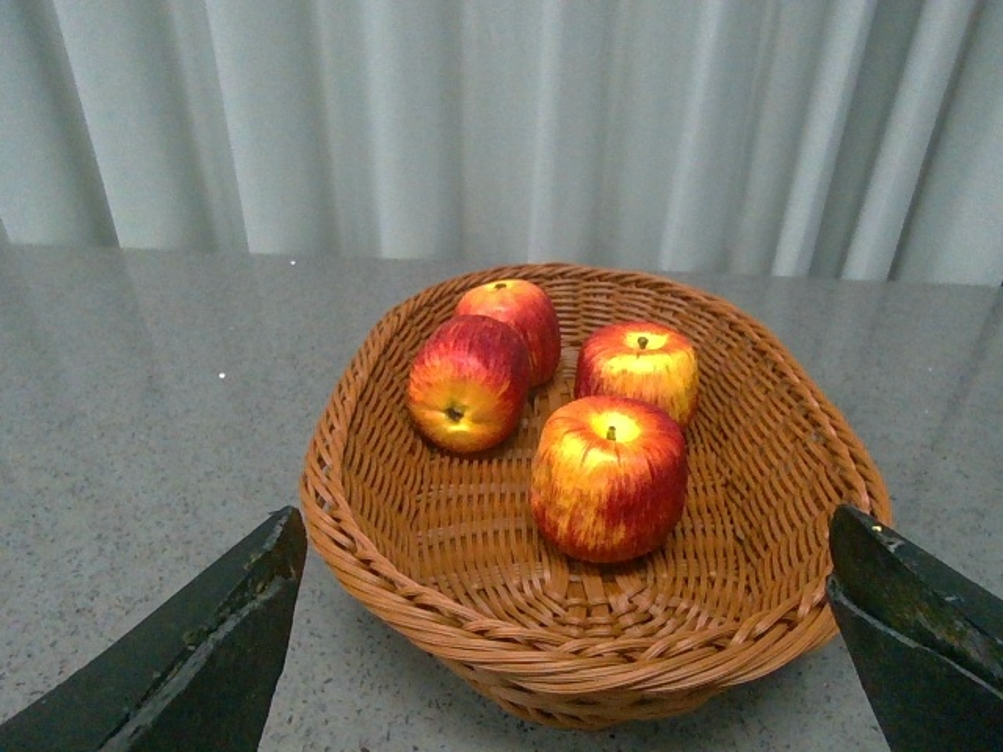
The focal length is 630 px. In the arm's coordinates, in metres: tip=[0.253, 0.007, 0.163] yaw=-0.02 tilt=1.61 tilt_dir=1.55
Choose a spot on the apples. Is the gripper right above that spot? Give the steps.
Apples: pixel (610, 478)
Spot straight below the gripper: below the image
Gap right in the image ≈ 0.037 m
Gap up in the image ≈ 0.120 m
Image right, in the arm's axes = (cos(yaw), sin(yaw)) = (cos(-0.02), sin(-0.02)) = (1.000, -0.020)
Image up, in the arm's axes = (-sin(yaw), cos(yaw)) = (0.020, 1.000)
Move = gap right · image right + gap up · image up = 0.037 · (1.000, -0.020) + 0.120 · (0.020, 1.000) = (0.039, 0.119) m
Target = tip + move = (0.253, 0.007) + (0.039, 0.119) = (0.292, 0.126) m
Distance to move = √(0.039² + 0.119²) = 0.125 m
Lined up (within 0.02 m)? 0.125 ≥ 0.02, so no
